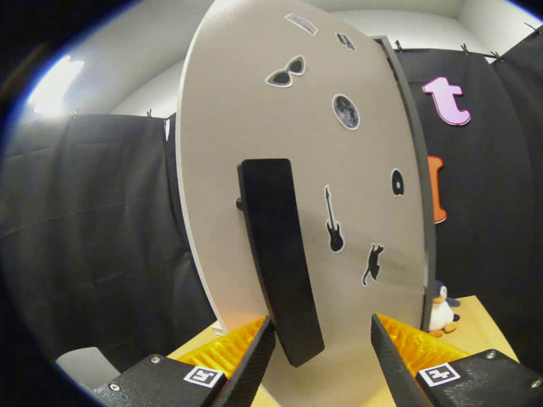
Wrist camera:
* **the spot at pixel <477, 323>/the spot at pixel <253, 355> farther from lens:** spot at pixel <477, 323>
* **camera range to the small penguin toy at <443, 309> (m):** 0.44
* **3D distance between the small penguin toy at <443, 309> and the light wooden table at <482, 328> (m):** 0.19
* **the spot at pixel <432, 70> camera depth (m):** 0.65
